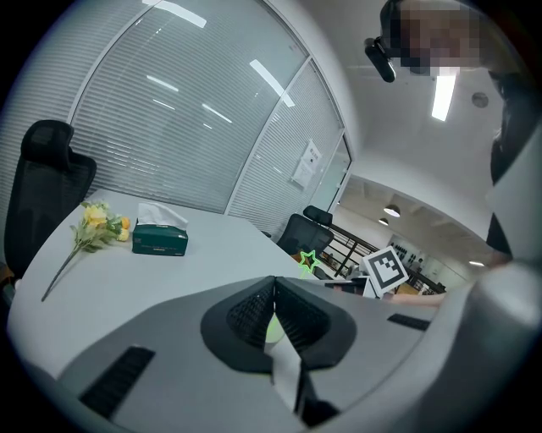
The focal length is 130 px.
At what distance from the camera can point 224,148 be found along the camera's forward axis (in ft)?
2.343

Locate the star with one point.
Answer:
(307,260)

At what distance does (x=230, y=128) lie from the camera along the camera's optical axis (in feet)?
2.218

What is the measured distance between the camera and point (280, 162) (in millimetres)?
1055

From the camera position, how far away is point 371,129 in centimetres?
209.6

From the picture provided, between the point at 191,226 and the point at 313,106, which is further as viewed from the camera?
the point at 313,106

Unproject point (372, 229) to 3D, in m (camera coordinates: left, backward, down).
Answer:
(-3.631, -3.940, 0.516)

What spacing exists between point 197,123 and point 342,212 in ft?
17.743

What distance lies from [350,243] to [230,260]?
10.441 feet

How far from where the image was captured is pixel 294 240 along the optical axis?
129.2cm

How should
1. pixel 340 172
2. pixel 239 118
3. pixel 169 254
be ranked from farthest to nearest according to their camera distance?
pixel 340 172 → pixel 239 118 → pixel 169 254

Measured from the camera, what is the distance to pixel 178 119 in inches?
18.59

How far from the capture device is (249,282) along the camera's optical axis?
3.70 inches

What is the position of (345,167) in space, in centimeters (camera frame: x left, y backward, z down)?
(-137.6, -214.0, -91.9)

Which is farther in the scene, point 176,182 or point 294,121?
point 294,121

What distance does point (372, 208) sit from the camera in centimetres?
385.2

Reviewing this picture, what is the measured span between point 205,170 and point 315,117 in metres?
1.167

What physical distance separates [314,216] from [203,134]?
1270mm
